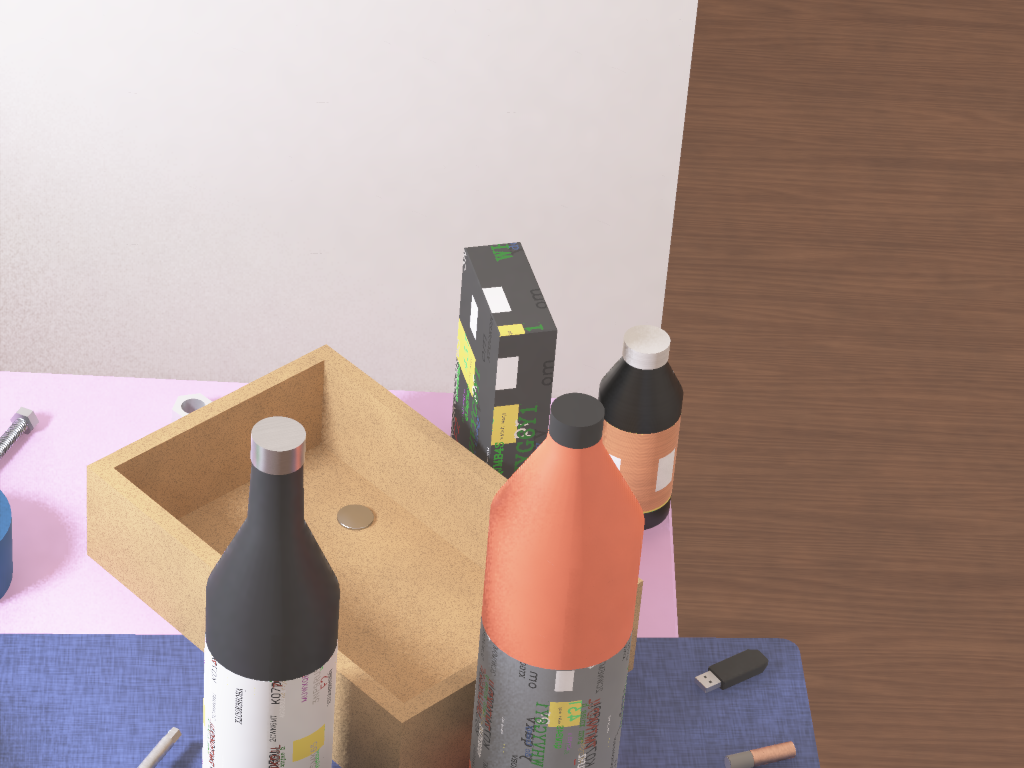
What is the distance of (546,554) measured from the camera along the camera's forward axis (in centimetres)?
213.3

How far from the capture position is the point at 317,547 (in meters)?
2.155

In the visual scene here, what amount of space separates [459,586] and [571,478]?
1.151 feet

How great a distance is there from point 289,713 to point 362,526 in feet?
1.072

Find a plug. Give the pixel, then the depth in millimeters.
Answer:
(732, 670), 2406 millimeters

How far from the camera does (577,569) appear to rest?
84.03 inches

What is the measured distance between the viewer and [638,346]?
8.021 ft

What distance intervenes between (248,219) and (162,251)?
0.070 m

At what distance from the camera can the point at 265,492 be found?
2.110m

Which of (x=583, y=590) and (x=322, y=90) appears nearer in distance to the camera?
(x=583, y=590)

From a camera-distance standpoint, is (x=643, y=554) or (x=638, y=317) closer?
(x=643, y=554)

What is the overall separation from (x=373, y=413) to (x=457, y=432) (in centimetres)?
7.1

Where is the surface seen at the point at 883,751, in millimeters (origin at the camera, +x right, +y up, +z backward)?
(335, -331, -3451)

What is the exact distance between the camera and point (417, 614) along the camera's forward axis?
2.436 metres

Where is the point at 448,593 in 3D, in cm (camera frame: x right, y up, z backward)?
(-4.1, -13.4, -245.3)

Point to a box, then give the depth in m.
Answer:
(502, 358), 2.406 m

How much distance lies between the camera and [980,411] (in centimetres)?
384.2

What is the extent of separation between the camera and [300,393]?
2.516 metres

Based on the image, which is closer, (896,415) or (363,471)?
(363,471)
